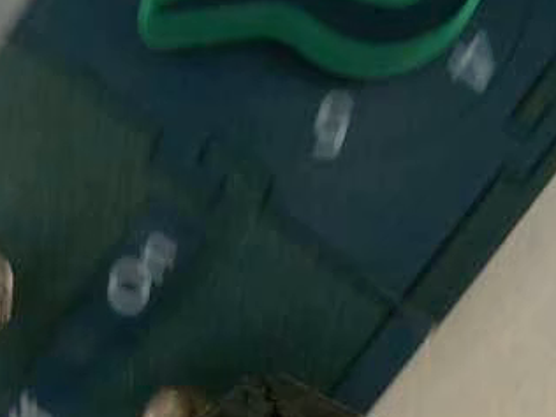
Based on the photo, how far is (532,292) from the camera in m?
0.27

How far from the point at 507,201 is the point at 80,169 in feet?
0.30

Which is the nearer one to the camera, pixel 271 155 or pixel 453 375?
pixel 271 155

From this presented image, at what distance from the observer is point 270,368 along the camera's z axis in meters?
0.17

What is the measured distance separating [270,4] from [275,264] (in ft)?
0.18

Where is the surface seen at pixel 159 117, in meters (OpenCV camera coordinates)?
(-0.025, -0.019, 0.161)

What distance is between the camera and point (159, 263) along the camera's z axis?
6.41 inches

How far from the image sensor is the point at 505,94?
0.17 metres

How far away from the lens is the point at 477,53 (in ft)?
0.55

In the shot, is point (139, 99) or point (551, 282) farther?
point (551, 282)

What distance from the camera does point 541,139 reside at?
17.0cm

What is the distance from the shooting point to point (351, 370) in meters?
0.17

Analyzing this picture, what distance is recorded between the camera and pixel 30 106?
0.16 meters

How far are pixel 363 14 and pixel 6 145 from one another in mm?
77

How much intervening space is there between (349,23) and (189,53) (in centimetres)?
3.6

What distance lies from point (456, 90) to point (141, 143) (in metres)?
0.07

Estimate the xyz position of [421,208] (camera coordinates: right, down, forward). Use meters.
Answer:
(0.031, 0.000, 0.169)

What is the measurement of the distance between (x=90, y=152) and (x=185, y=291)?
36 mm

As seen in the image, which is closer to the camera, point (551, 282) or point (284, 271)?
point (284, 271)

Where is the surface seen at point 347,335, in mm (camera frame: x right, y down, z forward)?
(15, 28, 169)

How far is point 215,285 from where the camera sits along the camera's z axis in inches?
6.49
